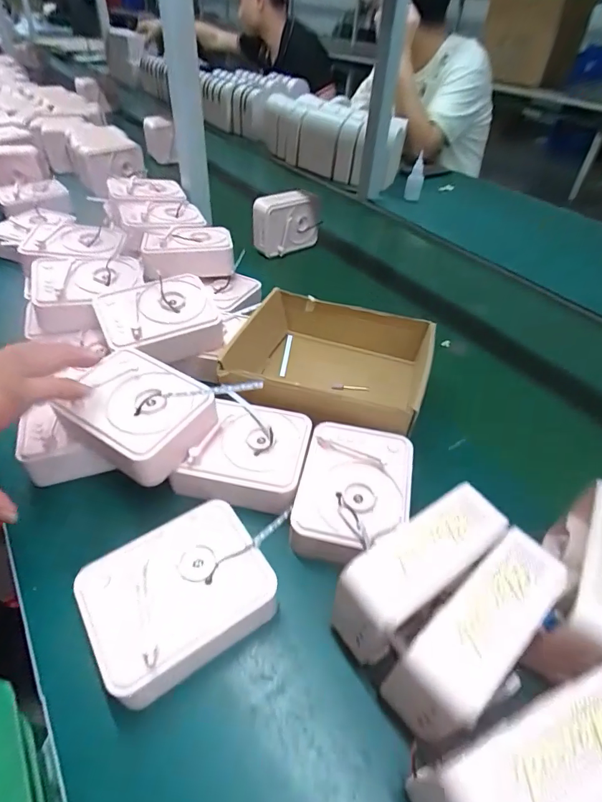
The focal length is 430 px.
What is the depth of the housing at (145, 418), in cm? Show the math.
Edge pixels: (86, 371), (184, 459)
Actual size: about 12.2 cm
Size in the image = sqrt((184 - 86)^2 + (459 - 371)^2) = 132 px
Depth = focal length * actual size / size in the image = 430 * 12.2 / 132 = 39.7 cm
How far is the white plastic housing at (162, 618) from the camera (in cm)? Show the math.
Edge pixels: (97, 668), (265, 556)
Actual size: about 15.3 cm
Size in the image = sqrt((265 - 97)^2 + (668 - 556)^2) = 202 px
Depth = focal length * actual size / size in the image = 430 * 15.3 / 202 = 32.6 cm
